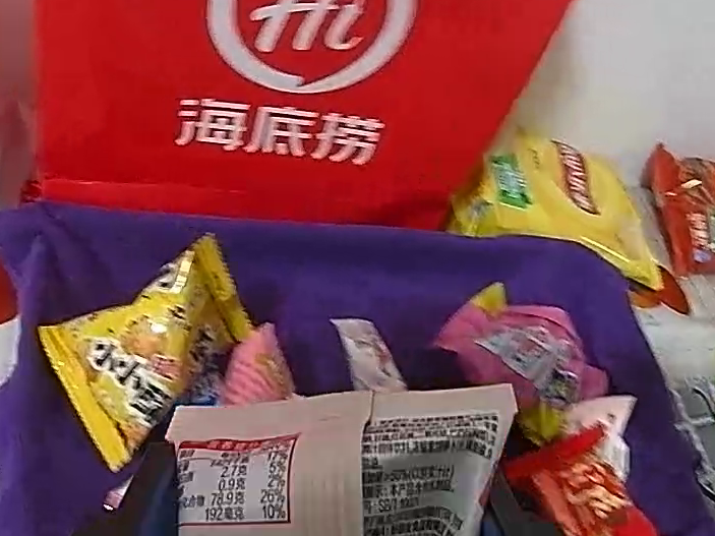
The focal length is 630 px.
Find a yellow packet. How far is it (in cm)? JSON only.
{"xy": [135, 368], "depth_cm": 23.0}
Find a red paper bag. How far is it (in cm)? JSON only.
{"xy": [308, 2], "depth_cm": 23.6}
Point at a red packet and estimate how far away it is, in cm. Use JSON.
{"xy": [583, 500], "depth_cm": 25.1}
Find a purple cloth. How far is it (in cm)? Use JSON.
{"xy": [420, 277], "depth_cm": 36.2}
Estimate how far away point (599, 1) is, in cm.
38.4
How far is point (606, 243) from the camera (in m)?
0.413
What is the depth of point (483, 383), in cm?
28.0
